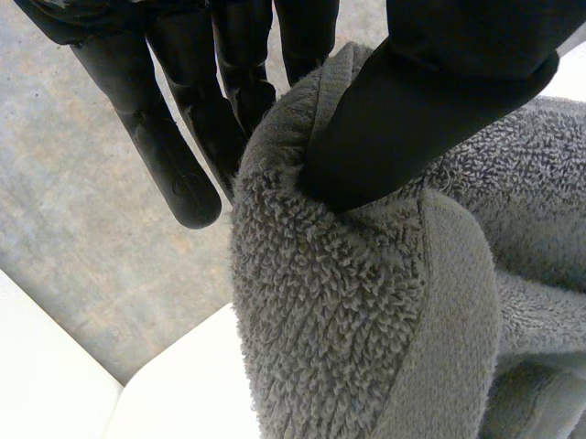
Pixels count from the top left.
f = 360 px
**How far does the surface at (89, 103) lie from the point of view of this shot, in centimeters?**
59.3

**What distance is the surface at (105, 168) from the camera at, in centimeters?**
61.8

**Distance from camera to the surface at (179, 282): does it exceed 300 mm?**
yes

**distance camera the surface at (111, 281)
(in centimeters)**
65.7

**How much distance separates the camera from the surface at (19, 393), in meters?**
0.495

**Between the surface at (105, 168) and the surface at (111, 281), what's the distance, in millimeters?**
205

